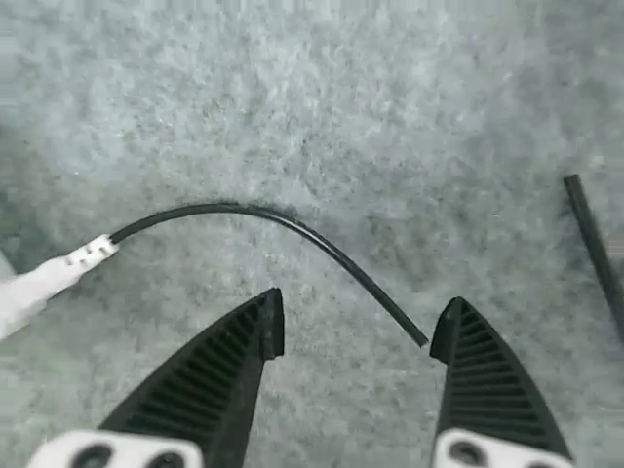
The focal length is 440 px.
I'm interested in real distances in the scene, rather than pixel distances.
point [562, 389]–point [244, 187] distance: 15.1 cm
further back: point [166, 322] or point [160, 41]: point [166, 322]
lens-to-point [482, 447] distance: 7.3 cm
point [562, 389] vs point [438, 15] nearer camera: point [438, 15]
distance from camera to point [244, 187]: 15.4 cm
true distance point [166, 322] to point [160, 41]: 9.7 cm
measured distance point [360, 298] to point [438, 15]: 10.1 cm
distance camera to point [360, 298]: 16.5 cm
